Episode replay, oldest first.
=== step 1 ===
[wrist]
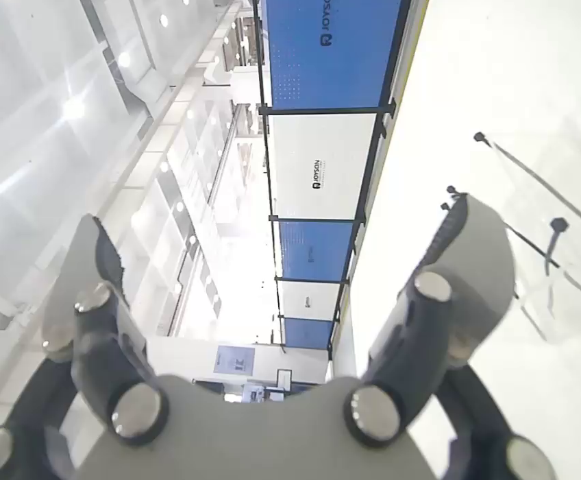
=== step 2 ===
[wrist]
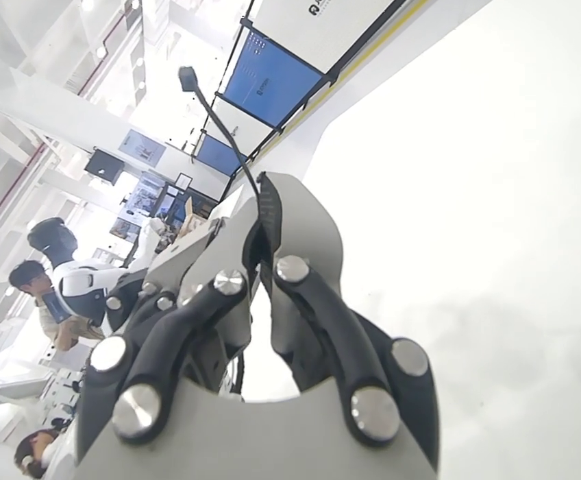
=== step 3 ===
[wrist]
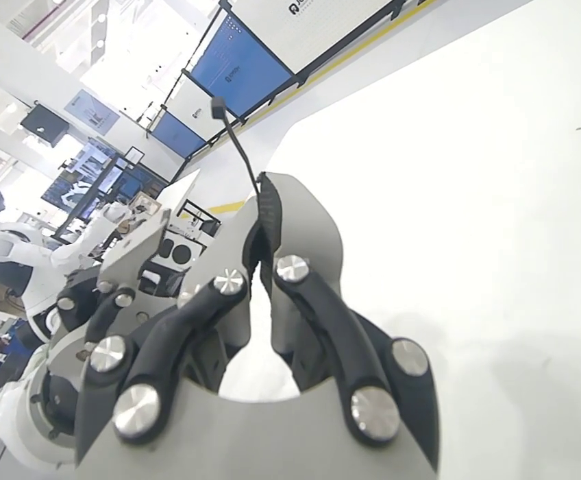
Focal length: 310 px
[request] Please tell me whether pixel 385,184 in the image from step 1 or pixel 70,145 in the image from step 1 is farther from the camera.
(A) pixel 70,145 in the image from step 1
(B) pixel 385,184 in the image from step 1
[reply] (A) pixel 70,145 in the image from step 1
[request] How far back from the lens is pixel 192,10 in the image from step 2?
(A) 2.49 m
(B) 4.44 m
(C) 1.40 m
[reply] (B) 4.44 m
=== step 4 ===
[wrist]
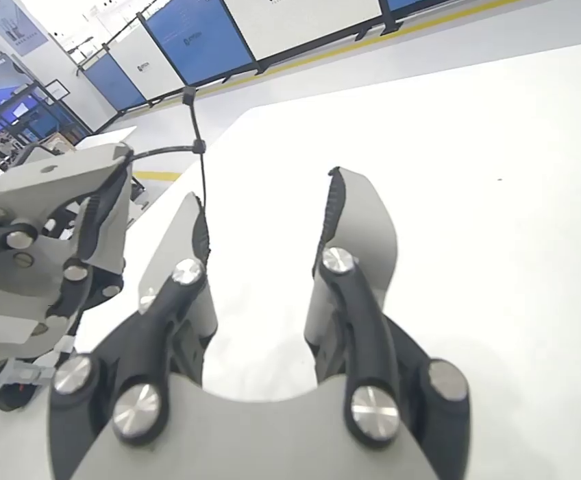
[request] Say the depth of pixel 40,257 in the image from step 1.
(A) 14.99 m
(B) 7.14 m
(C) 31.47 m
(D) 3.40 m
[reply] (D) 3.40 m
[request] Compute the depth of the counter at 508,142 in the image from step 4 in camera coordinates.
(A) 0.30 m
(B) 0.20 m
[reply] (A) 0.30 m
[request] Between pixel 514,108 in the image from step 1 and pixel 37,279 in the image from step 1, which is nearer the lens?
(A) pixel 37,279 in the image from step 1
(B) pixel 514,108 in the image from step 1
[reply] (B) pixel 514,108 in the image from step 1
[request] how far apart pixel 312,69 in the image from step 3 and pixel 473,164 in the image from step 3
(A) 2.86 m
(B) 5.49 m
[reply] (A) 2.86 m
